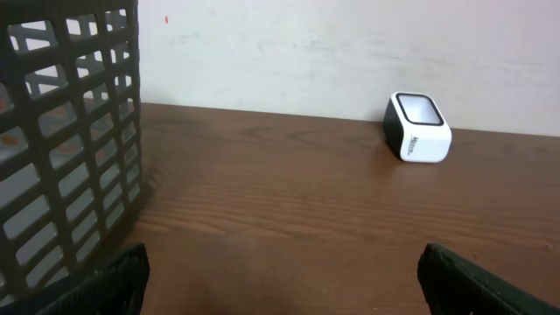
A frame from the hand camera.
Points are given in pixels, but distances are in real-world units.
Straight-line distance, the spot at (x=87, y=14) to the spot at (x=237, y=245): 23.8 centimeters.
The image puts the spot at (x=444, y=167) at a depth of 49.0 centimeters.
The spot at (x=444, y=167) and the spot at (x=241, y=122) are 37.8 centimeters apart.
Of the spot at (x=87, y=14) and the spot at (x=248, y=131), the one farther from the camera is the spot at (x=248, y=131).
